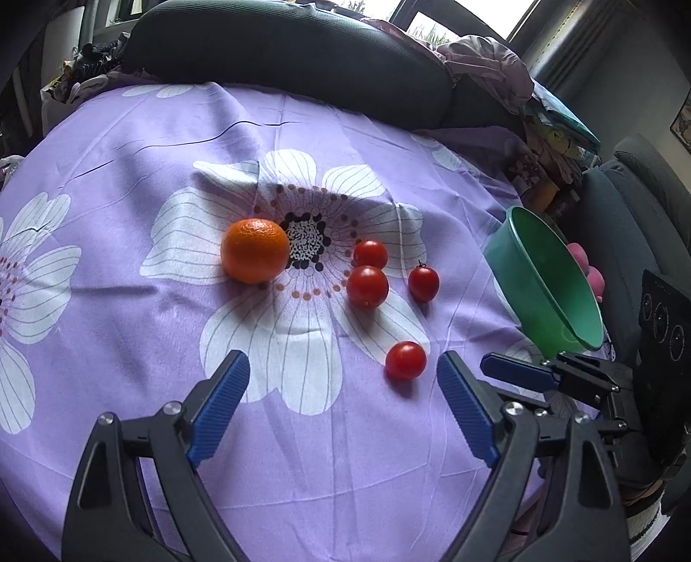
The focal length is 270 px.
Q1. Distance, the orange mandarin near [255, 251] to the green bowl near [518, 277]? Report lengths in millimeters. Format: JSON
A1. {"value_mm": 225}

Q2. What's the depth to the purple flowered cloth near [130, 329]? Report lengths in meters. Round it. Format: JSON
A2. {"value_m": 0.10}

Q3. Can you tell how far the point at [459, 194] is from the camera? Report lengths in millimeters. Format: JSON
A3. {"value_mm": 381}

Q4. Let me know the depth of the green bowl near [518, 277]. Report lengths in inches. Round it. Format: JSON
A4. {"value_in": 8}

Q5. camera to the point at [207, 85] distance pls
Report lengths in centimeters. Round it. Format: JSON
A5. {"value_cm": 31}

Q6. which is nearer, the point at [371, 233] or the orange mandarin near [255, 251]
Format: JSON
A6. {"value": "orange mandarin near [255, 251]"}

